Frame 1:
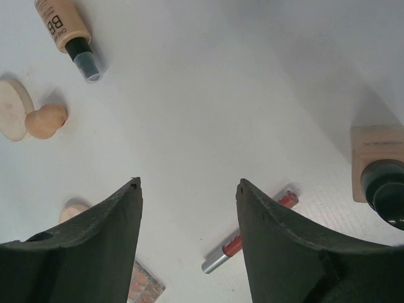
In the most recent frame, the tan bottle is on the right.
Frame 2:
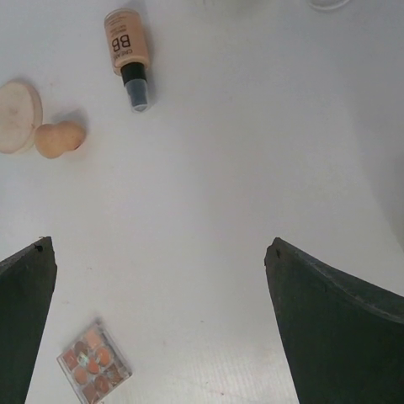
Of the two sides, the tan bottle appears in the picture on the left.
